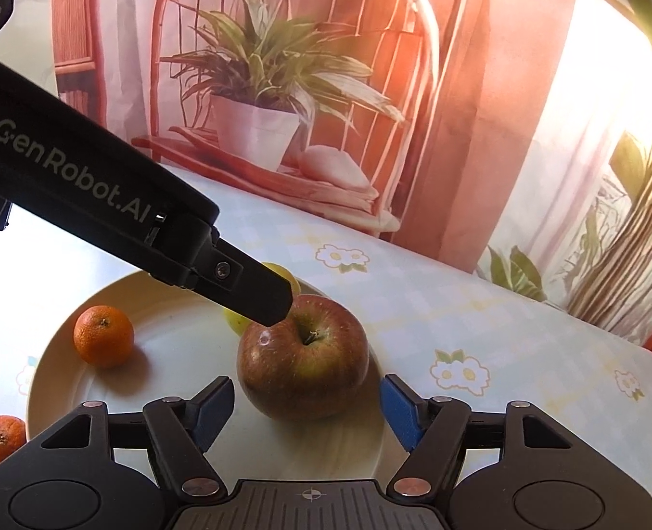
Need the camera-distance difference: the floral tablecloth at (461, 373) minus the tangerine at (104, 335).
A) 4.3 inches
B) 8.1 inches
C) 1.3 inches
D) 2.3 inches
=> D)
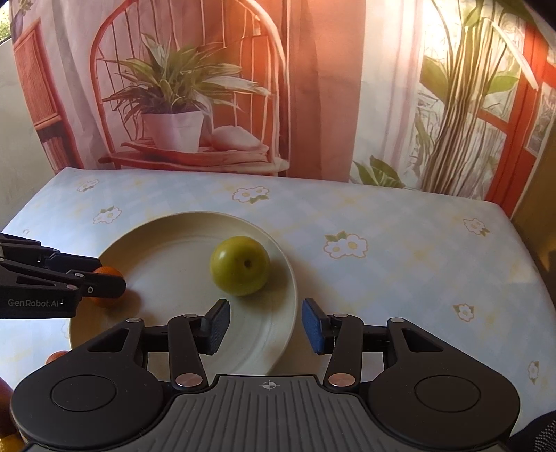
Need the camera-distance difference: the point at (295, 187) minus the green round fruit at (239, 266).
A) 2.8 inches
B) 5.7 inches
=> B)
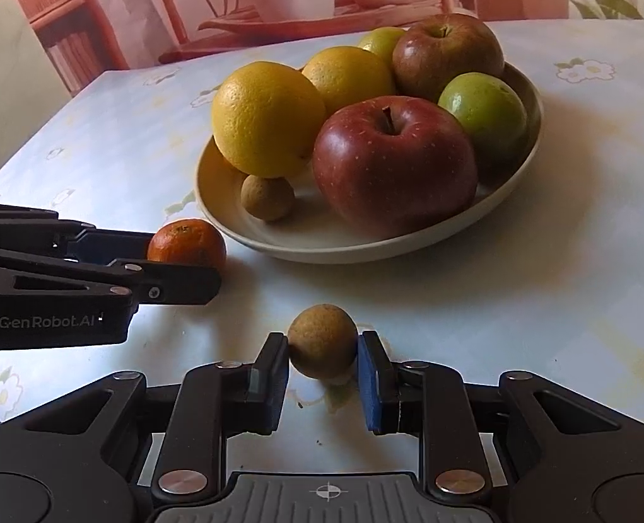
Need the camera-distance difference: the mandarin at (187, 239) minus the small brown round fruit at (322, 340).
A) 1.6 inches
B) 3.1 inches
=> B)
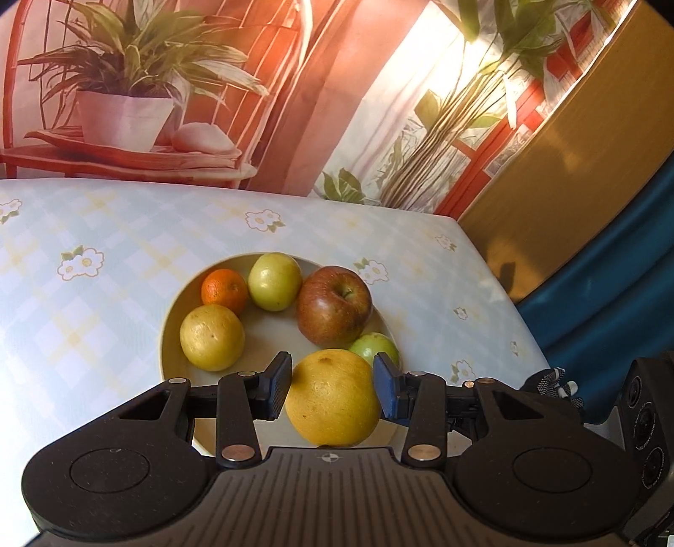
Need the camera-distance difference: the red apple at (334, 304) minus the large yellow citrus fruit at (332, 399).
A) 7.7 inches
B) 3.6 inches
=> B)
